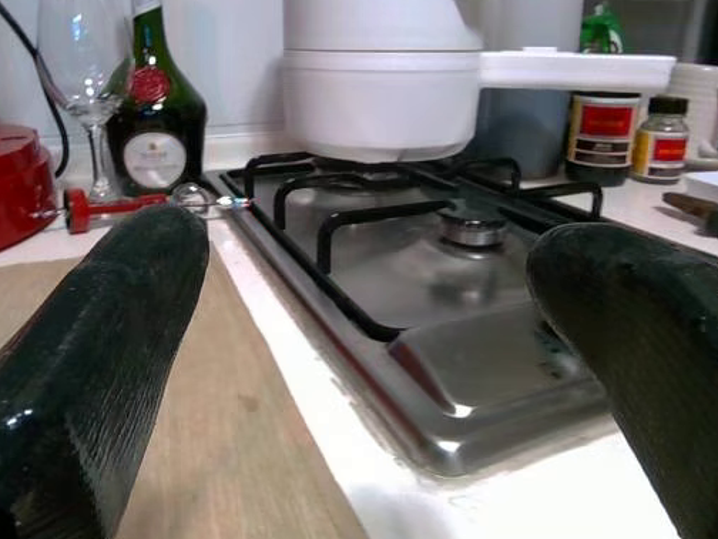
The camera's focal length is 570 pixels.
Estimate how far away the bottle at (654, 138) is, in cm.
57.0
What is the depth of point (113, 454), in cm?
6.5
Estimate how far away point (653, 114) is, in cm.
60.0
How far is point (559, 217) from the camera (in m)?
0.435
